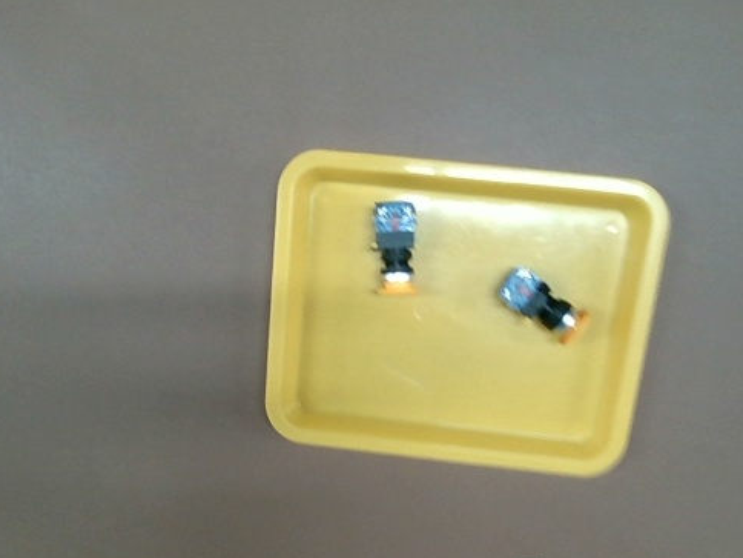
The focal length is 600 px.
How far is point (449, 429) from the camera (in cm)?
56.8
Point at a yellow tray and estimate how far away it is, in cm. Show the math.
Pixel: (452, 378)
Endpoints: (270, 291), (649, 333)
Size in pixels = √((649 - 270)² + (333 - 291)²) = 381 px
True size ≈ 33.4 cm
Distance from the camera = focal length × true size / size in pixels = 600 × 33.4 / 381 = 52.6 cm
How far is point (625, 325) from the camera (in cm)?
52.3
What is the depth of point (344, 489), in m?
0.591
